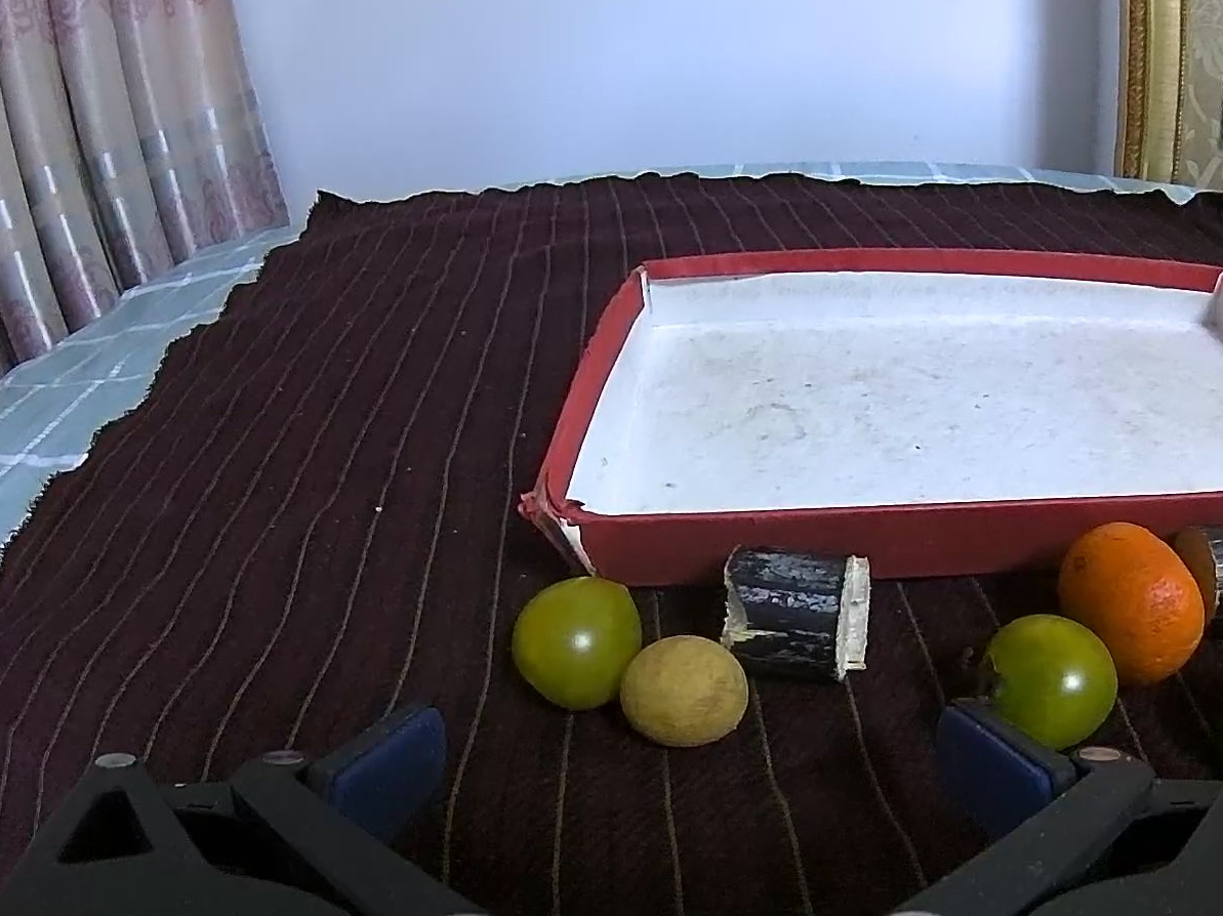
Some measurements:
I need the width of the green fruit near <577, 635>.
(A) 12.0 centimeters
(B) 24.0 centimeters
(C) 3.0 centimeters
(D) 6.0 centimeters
C
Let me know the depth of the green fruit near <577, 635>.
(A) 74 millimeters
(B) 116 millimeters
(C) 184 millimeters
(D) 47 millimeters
C
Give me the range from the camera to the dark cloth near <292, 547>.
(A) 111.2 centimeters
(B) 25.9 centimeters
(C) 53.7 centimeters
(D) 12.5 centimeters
B
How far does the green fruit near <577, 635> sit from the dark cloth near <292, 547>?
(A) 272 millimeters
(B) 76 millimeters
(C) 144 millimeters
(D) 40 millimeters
C
